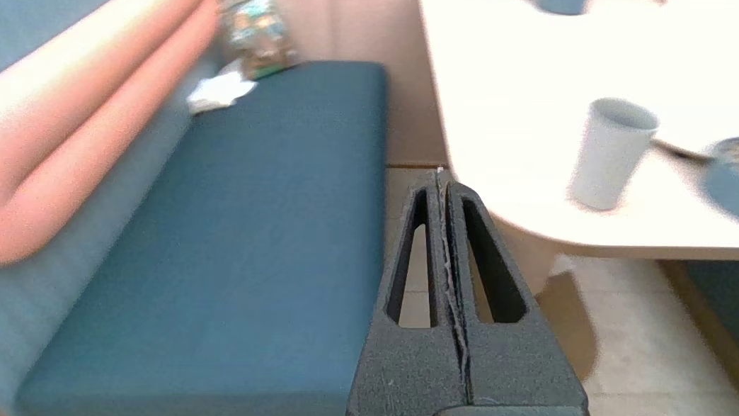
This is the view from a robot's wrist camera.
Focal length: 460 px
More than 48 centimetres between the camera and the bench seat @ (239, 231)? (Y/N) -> Y
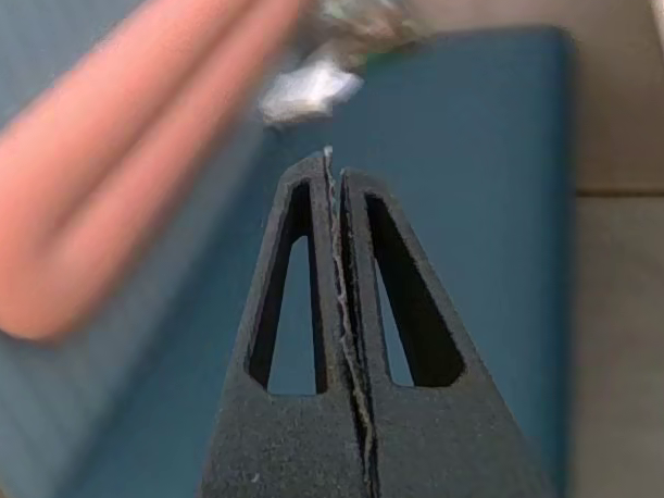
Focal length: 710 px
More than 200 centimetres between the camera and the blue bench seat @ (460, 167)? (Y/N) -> N
